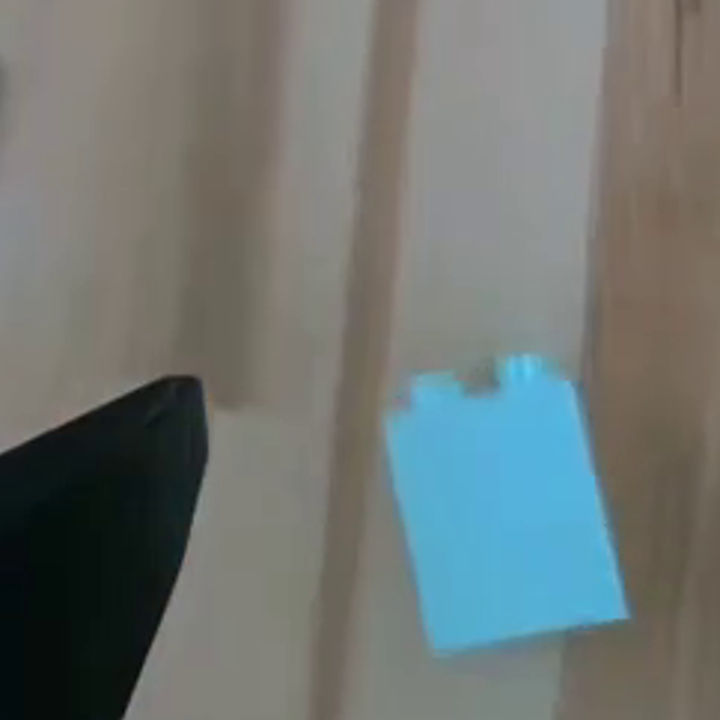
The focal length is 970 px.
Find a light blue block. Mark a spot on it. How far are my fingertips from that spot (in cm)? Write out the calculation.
Where the fingertips would meet: at (545, 418), depth: about 10.9 cm
Light blue block: at (507, 504), depth: about 15.7 cm
Forward = object depth - fingertip depth = 15.7 - 10.9 = 4.8 cm
Right of the fingertips: about -0.1 cm
Down from the fingertips: about 2.2 cm
Straight-line distance = sqrt(forward^2 + right^2 + down^2) = sqrt(4.8^2 + (-0.1)^2 + 2.2^2) = 5.3 cm
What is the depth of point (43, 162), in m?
0.197
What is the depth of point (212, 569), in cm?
18.1
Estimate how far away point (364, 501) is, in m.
0.177
